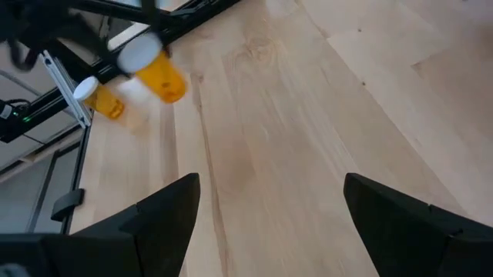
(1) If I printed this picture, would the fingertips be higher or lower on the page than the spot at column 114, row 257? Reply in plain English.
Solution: The fingertips are higher in the picture.
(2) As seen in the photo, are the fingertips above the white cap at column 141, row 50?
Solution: No.
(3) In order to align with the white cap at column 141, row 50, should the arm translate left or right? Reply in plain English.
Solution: To grasp the white cap at column 141, row 50, the jaws have to slide left.
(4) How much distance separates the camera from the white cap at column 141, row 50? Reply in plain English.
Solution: The white cap at column 141, row 50 lies at roughly 0.253 meters from the camera.
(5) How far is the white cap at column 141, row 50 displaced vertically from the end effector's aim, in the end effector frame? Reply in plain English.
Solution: In the gripper's frame, the white cap at column 141, row 50's up/down displacement from the approach line is 0.052 meters up.
